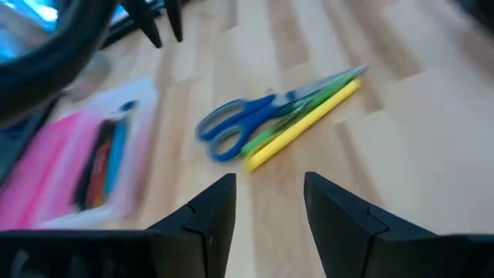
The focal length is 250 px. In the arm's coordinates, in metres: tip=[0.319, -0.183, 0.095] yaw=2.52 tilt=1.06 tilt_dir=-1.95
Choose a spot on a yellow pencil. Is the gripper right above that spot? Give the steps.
Yellow pencil: pixel (280, 142)
Where the gripper would land: (318, 246)
Offset right in the picture ~ -0.018 m
Offset up in the picture ~ 0.094 m
Picture right, in the arm's axes = (cos(yaw), sin(yaw)) = (cos(2.52), sin(2.52)) = (-0.813, 0.582)
Picture up, in the arm's axes = (-sin(yaw), cos(yaw)) = (-0.582, -0.813)
Move = offset right * picture right + offset up * picture up = -0.018 * (-0.813, 0.582) + 0.094 * (-0.582, -0.813) = (-0.040, -0.087) m
New position = tip + move = (0.319, -0.183) + (-0.040, -0.087) = (0.279, -0.270) m
Length of the move = sqrt((-0.040)**2 + (-0.087)**2) = 0.096 m
Lined up (within 0.02 m)? 0.096 >= 0.02, so no
